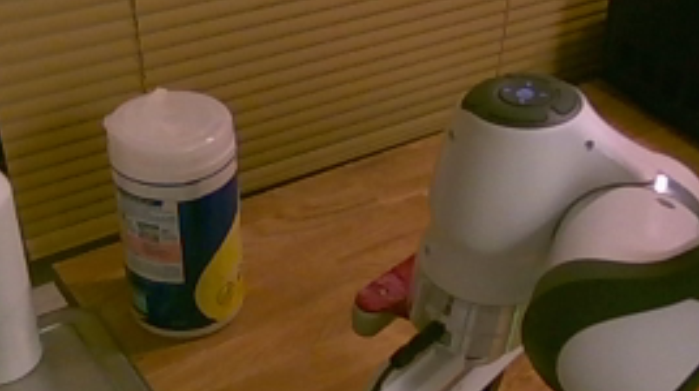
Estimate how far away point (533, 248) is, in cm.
63.2
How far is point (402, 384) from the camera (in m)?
0.65
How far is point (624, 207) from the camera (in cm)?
59.8
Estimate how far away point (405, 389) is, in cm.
65.2
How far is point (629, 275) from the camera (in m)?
0.54
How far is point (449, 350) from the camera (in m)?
0.68
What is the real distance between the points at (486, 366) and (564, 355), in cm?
19.5
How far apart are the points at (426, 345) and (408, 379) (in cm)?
2.4
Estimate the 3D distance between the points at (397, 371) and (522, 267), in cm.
10.1
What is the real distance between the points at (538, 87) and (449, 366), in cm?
19.2
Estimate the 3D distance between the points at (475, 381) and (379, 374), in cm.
9.9
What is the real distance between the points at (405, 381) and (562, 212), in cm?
14.7
